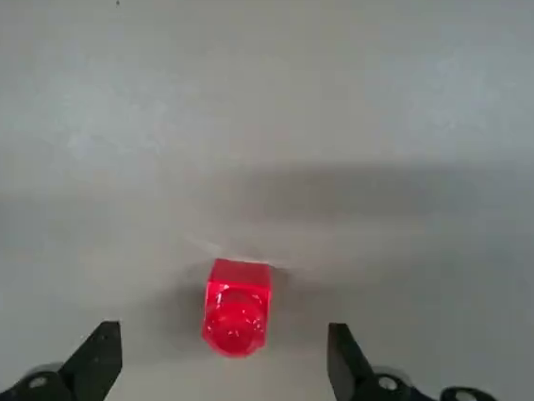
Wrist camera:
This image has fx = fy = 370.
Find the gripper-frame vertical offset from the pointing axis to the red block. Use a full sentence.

Relative to where the jaws point in the wrist view, the red block is 0.7 centimeters up.

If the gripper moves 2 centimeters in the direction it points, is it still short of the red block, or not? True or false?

false

